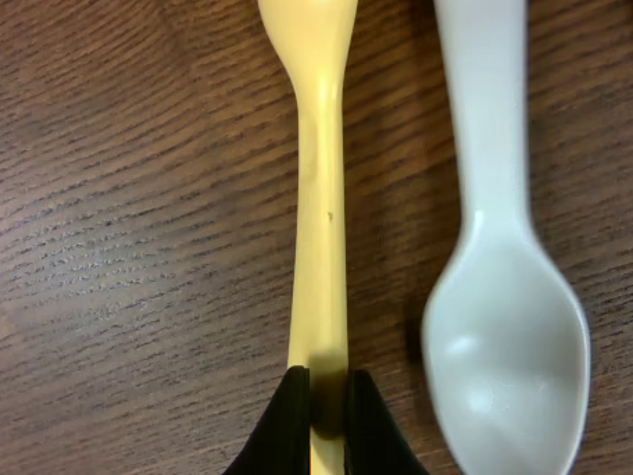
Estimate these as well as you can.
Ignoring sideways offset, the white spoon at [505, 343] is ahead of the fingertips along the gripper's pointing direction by 8 mm.
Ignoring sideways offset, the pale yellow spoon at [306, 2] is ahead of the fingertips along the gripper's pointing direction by 32 mm.
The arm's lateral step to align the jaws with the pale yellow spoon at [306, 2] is 5 mm to the left.
